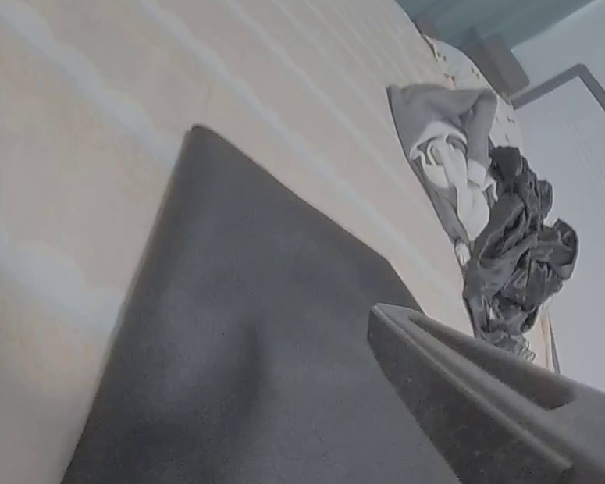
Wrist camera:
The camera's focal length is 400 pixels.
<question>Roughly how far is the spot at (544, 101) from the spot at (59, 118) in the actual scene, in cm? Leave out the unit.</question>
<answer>159.5</answer>
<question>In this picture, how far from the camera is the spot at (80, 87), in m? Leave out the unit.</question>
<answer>0.128</answer>
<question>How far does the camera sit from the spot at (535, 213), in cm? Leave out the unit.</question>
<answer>52.4</answer>
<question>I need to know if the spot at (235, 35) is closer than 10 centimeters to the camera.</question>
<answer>no</answer>
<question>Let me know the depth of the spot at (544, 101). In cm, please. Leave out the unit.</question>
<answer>133.6</answer>
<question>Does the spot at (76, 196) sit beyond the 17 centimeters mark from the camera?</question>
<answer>no</answer>
